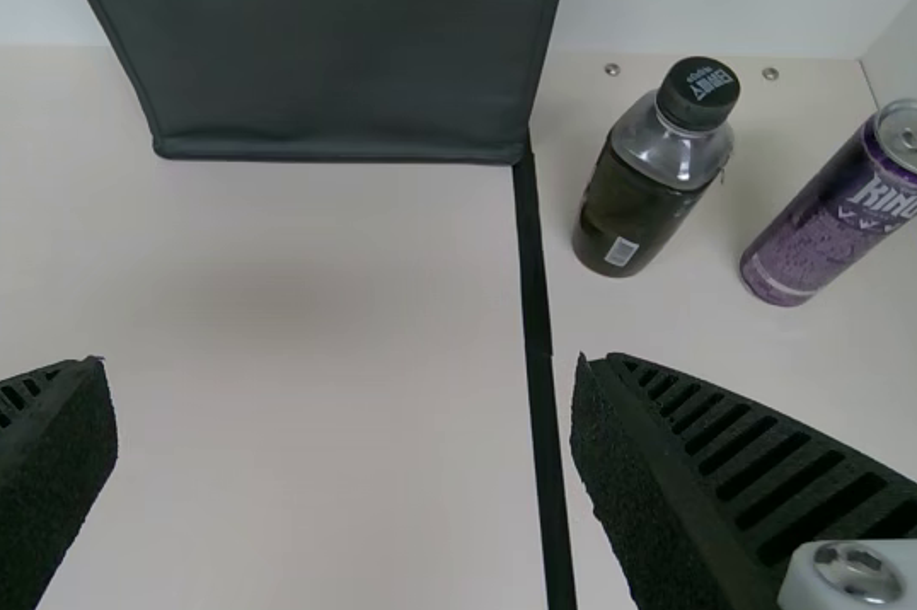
The real-world width of the bottle at column 672, row 143 is close to 6.7 cm.
